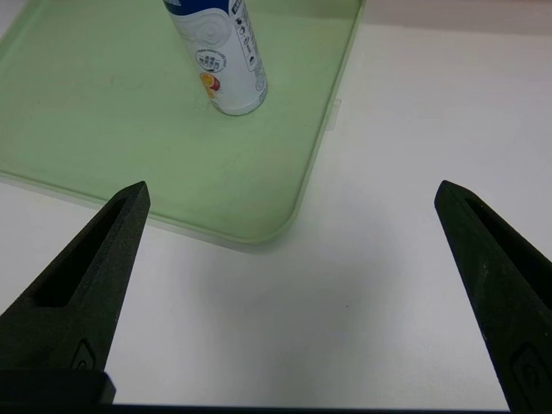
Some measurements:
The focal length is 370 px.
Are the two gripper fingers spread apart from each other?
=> Yes, they are spread apart.
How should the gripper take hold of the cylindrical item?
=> Close the fingers gently around opposite sides of its body and keep it upright while lifting.
0.6 metres — is the point at (353, 68) closer than that to the camera? (yes/no)
=> Yes
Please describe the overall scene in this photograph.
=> A light green tray rests on a white surface, and a mostly white cylindrical container with blue near its upper visible part stands on it. The container is cut off by the top edge of the photograph. Two dark gripper fingers appear at the left and right sides.
In this picture, how far from the camera is the bottle at (224, 51), in meters? Reply in plain English.
=> The camera sees the bottle at (224, 51) at a depth of 0.248 metres.
Camera-to-point at (441, 104) range, in meters? Reply in plain English.
=> In this image, the depth of the point at (441, 104) is roughly 0.289 metres.
